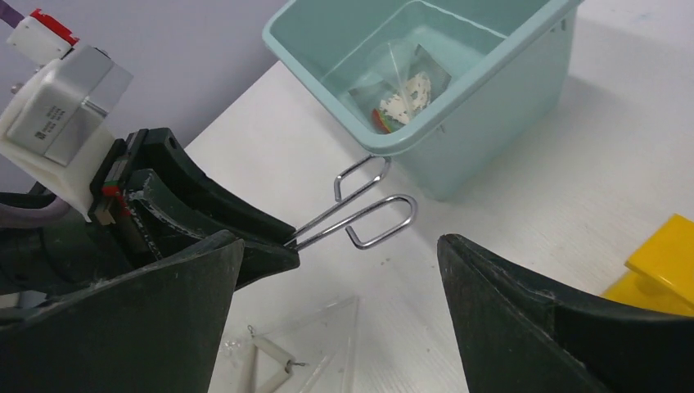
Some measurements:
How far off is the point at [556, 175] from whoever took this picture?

32.6 cm

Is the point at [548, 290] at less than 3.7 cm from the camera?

No

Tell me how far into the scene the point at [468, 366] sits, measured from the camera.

11.5 cm

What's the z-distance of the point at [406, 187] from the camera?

39.9 cm

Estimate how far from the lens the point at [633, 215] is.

28.3 cm

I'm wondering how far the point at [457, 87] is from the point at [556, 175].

15.7 cm

